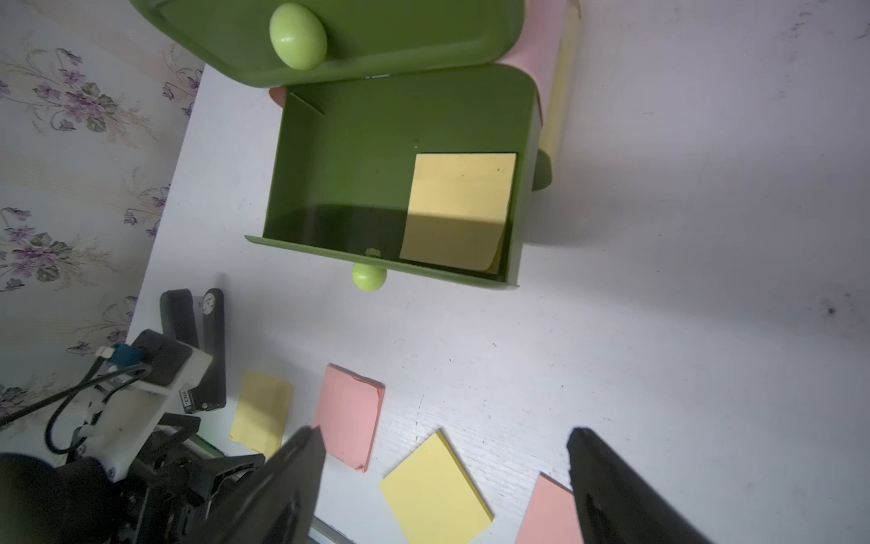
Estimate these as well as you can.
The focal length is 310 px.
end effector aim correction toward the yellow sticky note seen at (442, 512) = 3 mm right, 203 mm down.
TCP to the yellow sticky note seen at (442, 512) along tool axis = 85 mm.
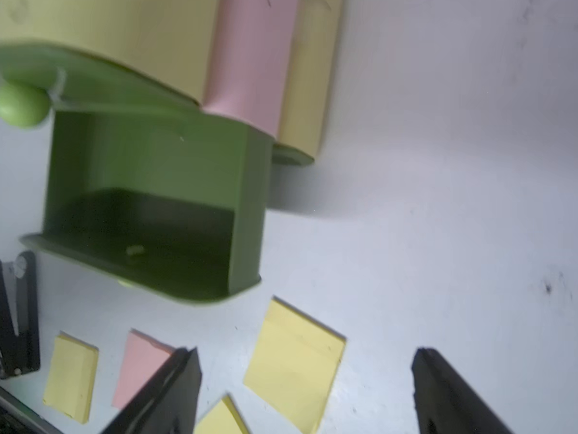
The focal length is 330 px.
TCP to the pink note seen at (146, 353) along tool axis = 176 mm.
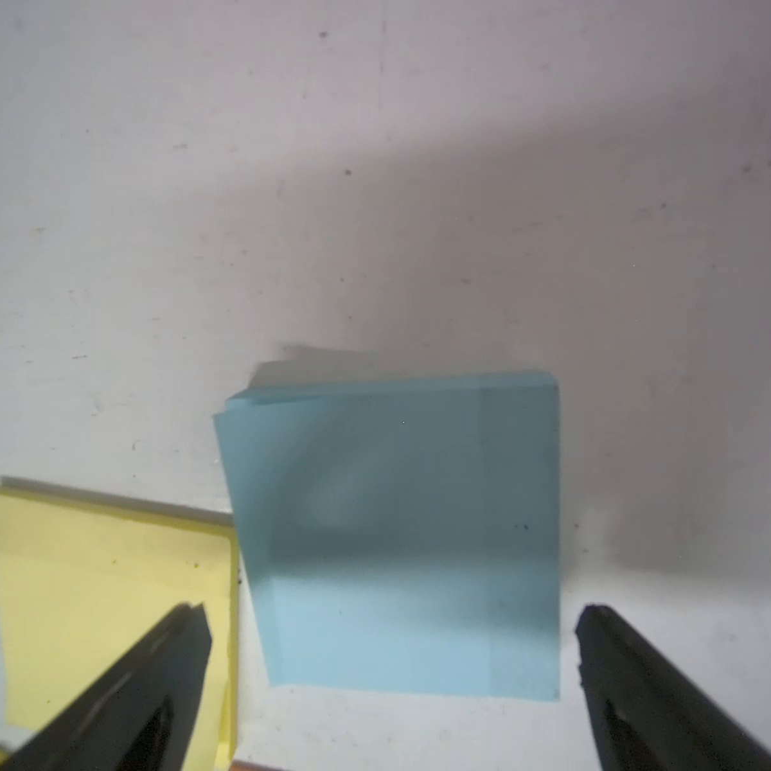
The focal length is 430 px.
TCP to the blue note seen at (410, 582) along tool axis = 12 mm.
